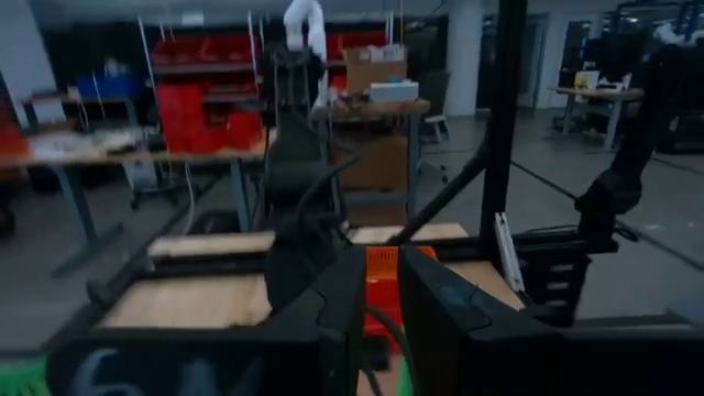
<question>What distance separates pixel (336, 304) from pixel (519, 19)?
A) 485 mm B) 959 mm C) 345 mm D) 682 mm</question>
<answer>D</answer>
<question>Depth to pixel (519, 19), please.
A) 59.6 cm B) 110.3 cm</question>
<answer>A</answer>
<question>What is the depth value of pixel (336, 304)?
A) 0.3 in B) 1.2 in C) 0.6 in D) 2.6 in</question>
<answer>D</answer>
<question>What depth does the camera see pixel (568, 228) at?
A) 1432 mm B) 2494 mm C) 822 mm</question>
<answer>C</answer>
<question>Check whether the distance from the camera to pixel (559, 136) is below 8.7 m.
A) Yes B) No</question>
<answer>A</answer>
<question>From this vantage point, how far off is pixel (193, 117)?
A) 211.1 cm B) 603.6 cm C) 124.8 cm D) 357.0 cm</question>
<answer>A</answer>
